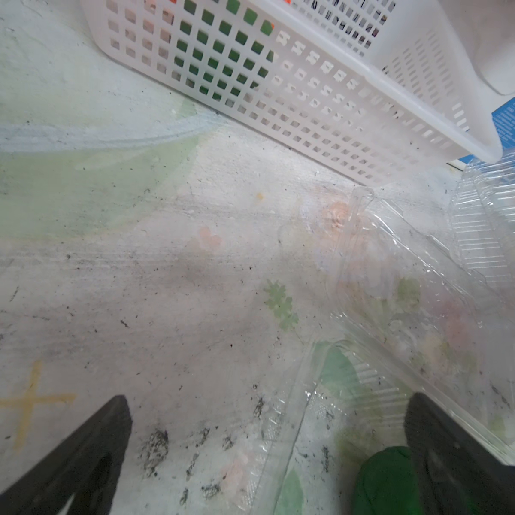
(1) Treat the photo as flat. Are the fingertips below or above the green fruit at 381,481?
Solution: Above
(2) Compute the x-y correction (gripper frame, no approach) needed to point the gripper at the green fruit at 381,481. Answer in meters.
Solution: Right 0.063 m / down 0.098 m
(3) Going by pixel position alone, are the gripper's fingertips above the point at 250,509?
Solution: Yes
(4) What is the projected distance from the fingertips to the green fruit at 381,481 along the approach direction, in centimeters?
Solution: 2.9 cm
